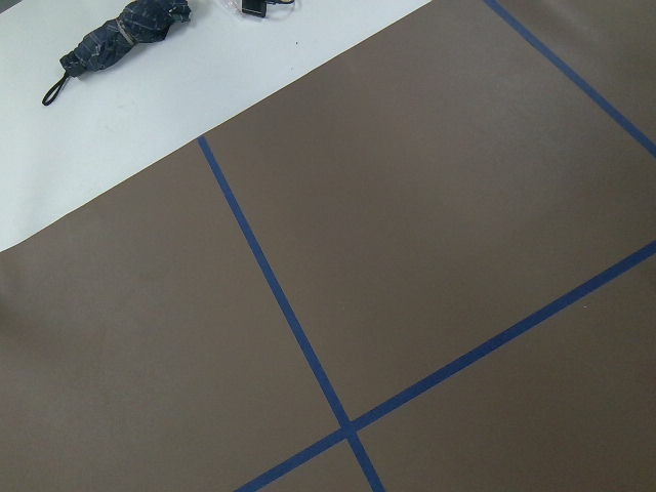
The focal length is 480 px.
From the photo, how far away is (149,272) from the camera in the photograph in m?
0.549

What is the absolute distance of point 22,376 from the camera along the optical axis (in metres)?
0.532

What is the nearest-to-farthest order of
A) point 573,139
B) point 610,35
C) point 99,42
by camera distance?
point 573,139 → point 610,35 → point 99,42

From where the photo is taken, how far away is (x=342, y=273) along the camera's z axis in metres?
0.498

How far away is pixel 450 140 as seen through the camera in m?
0.530

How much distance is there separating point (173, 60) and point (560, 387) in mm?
767

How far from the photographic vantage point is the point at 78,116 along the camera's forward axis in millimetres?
824

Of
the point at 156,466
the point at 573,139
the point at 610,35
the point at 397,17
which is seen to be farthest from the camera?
the point at 397,17

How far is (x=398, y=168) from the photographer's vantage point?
0.532m

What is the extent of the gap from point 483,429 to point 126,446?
345 millimetres

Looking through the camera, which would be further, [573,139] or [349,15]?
[349,15]

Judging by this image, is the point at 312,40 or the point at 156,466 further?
the point at 312,40

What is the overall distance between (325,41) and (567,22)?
0.361 metres

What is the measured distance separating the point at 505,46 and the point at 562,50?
0.062 metres

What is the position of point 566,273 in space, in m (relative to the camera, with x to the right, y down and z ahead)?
(0.224, 0.023, 0.450)

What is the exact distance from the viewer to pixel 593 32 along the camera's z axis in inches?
21.44

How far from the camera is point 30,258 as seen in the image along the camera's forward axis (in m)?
0.594

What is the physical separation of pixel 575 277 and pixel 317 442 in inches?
11.24

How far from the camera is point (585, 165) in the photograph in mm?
486

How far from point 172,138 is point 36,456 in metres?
0.478

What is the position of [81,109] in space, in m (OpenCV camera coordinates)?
(-0.430, -0.243, 0.829)

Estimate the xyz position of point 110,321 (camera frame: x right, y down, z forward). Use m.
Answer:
(-0.245, 0.082, 0.535)

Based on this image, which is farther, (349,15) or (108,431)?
(349,15)
